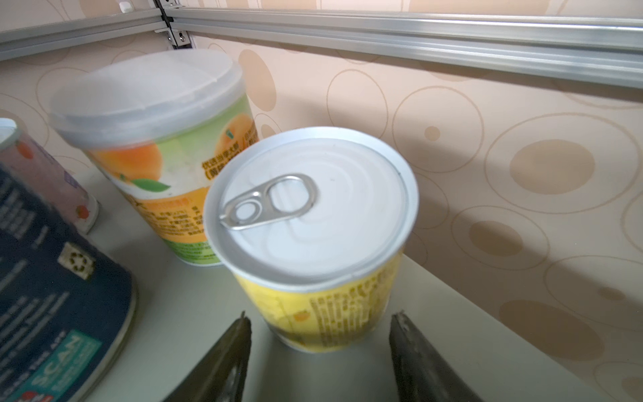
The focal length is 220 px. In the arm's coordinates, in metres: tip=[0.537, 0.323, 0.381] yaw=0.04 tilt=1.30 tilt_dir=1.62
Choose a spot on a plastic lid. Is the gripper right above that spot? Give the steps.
Plastic lid: at (149, 104)
Spot straight below the gripper: (319, 326)
Offset right in the picture ≈ -0.055 m
Offset up in the picture ≈ 0.044 m
Picture right, in the arm's axes = (cos(yaw), sin(yaw)) = (cos(0.04), sin(0.04)) = (0.999, 0.040)
Picture up, in the arm's axes = (-sin(yaw), cos(yaw)) = (-0.040, 0.999)
Move = offset right × picture right + offset up × picture up = -0.055 × (0.999, 0.040) + 0.044 × (-0.040, 0.999) = (-0.057, 0.042) m
New position = tip + move = (0.537, 0.323) + (-0.057, 0.042) = (0.480, 0.365) m
Length of the move = √((-0.057)² + 0.042²) = 0.071 m
Lined up (within 0.02 m)? 0.071 ≥ 0.02, so no
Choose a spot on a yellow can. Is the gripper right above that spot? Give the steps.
Yellow can: at (313, 244)
Spot straight below the gripper: (319, 326)
Offset right in the picture ≈ 0.001 m
Offset up in the picture ≈ 0.005 m
Picture right, in the arm's axes = (cos(yaw), sin(yaw)) = (cos(0.04), sin(0.04)) = (0.999, 0.040)
Picture up, in the arm's axes = (-sin(yaw), cos(yaw)) = (-0.040, 0.999)
Move = offset right × picture right + offset up × picture up = 0.001 × (0.999, 0.040) + 0.005 × (-0.040, 0.999) = (0.001, 0.005) m
New position = tip + move = (0.537, 0.323) + (0.001, 0.005) = (0.538, 0.328) m
Length of the move = √(0.001² + 0.005²) = 0.005 m
Lined up (within 0.02 m)? 0.005 < 0.02, so yes
